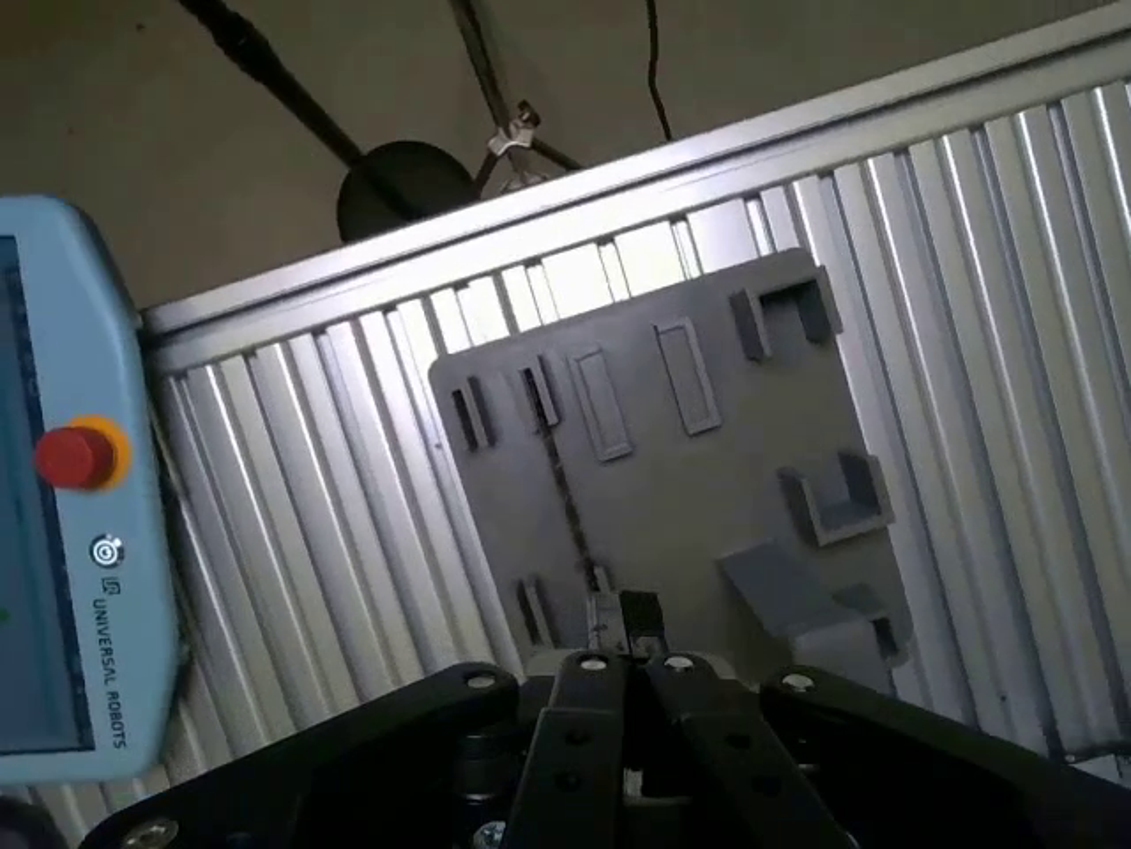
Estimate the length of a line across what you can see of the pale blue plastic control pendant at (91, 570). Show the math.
Actual size ≈ 28.1 cm
Opposite edges: (91, 225), (91, 780)
Size in pixels = 780 - 225 = 555 px
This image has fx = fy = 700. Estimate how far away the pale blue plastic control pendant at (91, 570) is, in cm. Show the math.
Depth = focal length × actual size / size in pixels = 700 × 28.1 / 555 = 35.4 cm
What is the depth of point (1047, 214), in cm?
35.6
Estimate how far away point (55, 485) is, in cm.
31.9
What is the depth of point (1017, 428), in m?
0.367
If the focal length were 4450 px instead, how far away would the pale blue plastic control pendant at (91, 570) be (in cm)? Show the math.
Depth = focal length × actual size / size in pixels = 4450 × 28.1 / 555 = 225.3 cm
